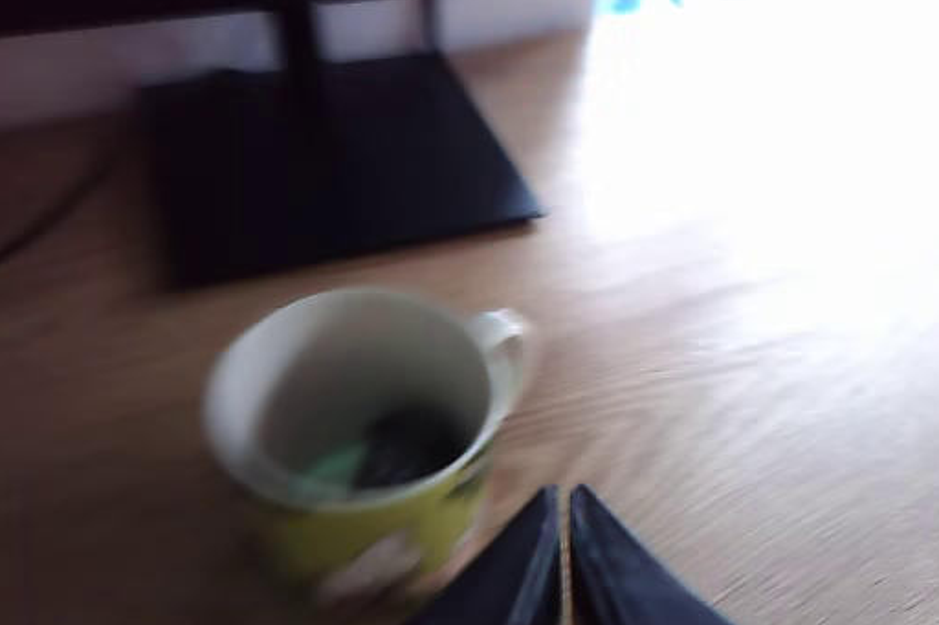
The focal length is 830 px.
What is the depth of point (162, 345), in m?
0.35
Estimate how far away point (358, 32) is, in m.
0.52
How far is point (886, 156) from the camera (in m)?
0.47
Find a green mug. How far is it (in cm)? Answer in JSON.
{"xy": [336, 358], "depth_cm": 27.6}
